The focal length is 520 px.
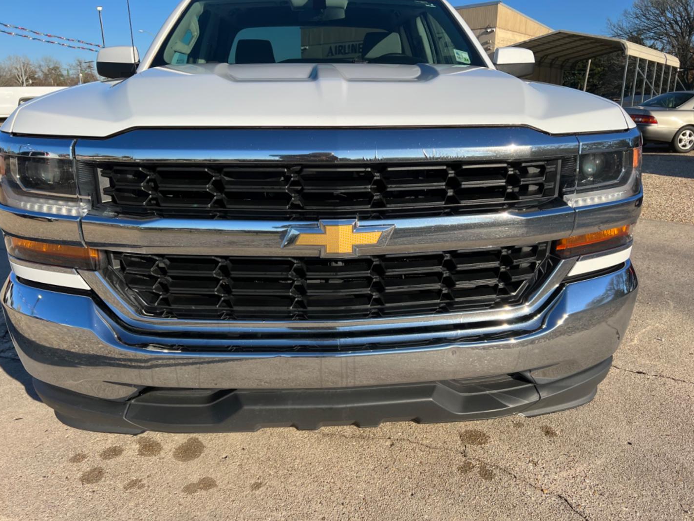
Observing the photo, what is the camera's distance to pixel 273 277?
1.71 metres

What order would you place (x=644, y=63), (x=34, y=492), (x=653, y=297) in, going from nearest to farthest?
(x=34, y=492), (x=653, y=297), (x=644, y=63)

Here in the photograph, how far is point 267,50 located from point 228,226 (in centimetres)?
172

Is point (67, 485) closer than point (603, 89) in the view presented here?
Yes

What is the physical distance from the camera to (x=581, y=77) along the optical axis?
116ft

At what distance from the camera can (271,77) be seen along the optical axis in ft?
6.36

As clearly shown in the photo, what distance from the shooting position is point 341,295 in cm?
172

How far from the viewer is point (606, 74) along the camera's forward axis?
120ft

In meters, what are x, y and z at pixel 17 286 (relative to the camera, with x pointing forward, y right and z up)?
(1.78, -1.12, -0.09)

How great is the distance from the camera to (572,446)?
2264mm

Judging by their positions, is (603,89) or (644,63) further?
(603,89)

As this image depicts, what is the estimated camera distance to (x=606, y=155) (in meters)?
1.83

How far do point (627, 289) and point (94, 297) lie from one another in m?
1.87

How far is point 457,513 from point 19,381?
7.68ft

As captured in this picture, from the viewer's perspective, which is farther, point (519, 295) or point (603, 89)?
point (603, 89)

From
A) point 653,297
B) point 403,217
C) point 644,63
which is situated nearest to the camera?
point 403,217

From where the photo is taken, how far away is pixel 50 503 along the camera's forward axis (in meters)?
1.95

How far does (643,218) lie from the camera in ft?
22.2

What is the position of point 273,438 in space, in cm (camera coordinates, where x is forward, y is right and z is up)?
(231, -32, -79)

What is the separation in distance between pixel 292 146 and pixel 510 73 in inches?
73.7

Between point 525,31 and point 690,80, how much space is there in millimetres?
12299

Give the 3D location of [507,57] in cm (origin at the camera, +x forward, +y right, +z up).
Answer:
(297, 91, 115)

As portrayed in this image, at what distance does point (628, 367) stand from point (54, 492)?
289cm
